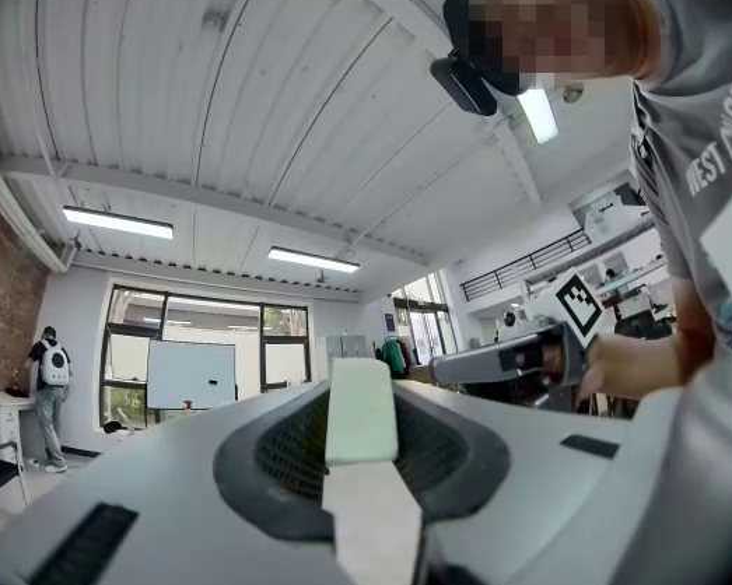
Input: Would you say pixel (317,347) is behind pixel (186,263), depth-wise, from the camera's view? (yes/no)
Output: yes
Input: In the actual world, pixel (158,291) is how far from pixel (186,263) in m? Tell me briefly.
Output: Estimated: 0.81 m.
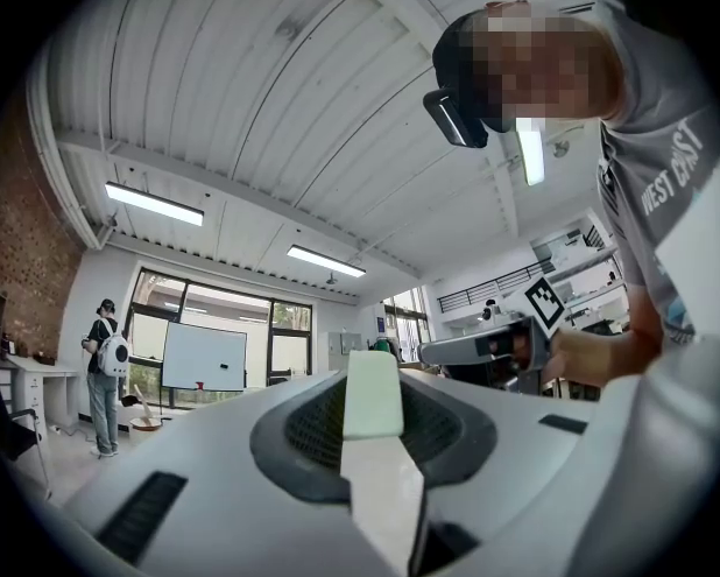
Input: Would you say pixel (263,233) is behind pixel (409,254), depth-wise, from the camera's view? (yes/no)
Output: no
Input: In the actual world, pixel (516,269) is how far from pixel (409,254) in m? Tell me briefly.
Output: Estimated: 6.51 m.
